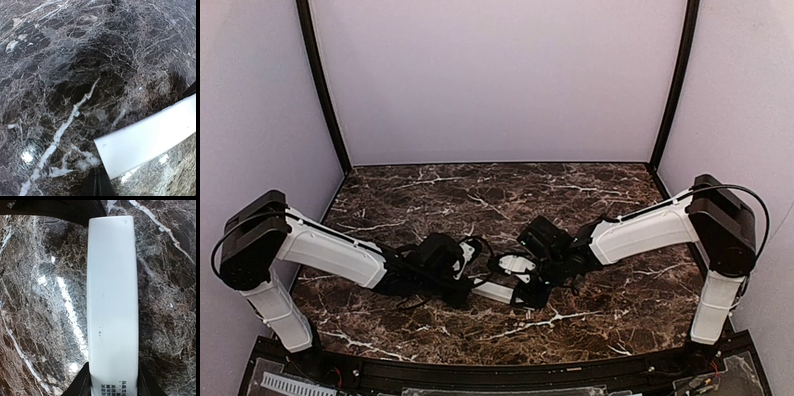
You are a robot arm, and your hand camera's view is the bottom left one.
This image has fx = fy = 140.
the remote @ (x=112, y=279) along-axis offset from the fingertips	1.2 cm
